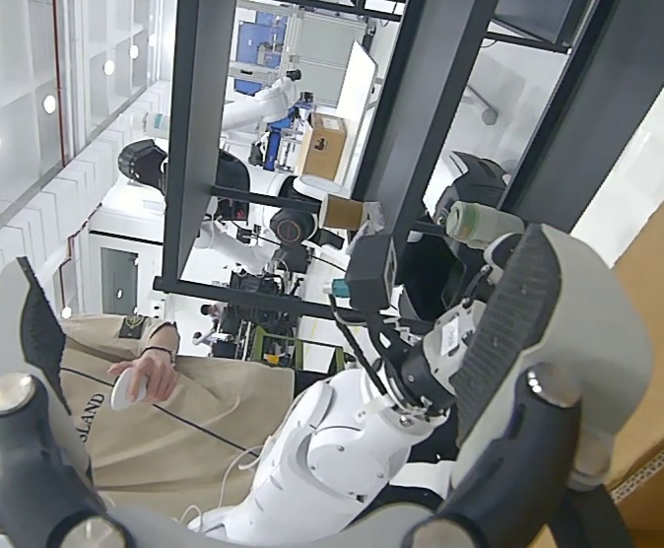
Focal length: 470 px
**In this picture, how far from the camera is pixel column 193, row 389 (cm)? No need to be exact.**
It's about 89 centimeters away.

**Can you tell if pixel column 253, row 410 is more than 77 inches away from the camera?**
nope

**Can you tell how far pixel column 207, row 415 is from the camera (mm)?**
Roughly 870 millimeters from the viewpoint.

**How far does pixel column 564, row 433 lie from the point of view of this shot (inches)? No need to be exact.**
Somewhere near 3 inches.

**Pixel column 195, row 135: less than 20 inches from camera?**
nope

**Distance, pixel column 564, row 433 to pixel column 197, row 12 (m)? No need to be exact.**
About 0.57 meters.

